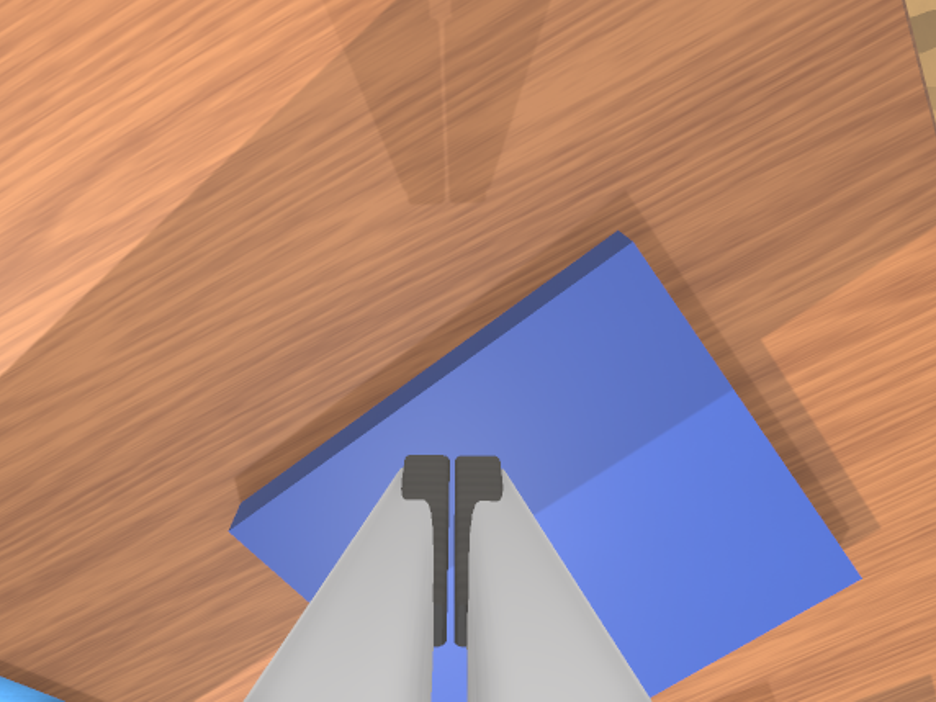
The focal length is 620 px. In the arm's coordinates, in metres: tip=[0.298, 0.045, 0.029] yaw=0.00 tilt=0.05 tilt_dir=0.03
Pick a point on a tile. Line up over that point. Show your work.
Tile: at (591, 472)
Spot straight below the gripper: (443, 355)
Gap right in the picture ≈ 0.033 m
Gap up in the picture ≈ -0.024 m
Picture right, in the arm's axes = (cos(yaw), sin(yaw)) = (cos(0.00), sin(0.00)) = (1.000, 0.000)
Picture up, in the arm's axes = (-sin(yaw), cos(yaw)) = (0.000, 1.000)
Move = gap right * picture right + gap up * picture up = 0.033 * (1.000, 0.000) + (-0.024) * (0.000, 1.000) = (0.033, -0.024) m
New position = tip + move = (0.298, 0.045) + (0.033, -0.024) = (0.331, 0.021) m
Length of the move = sqrt(0.033^2 + (-0.024)^2) = 0.041 m
Already lined up (within 0.02 m)? 0.041 >= 0.02, so no
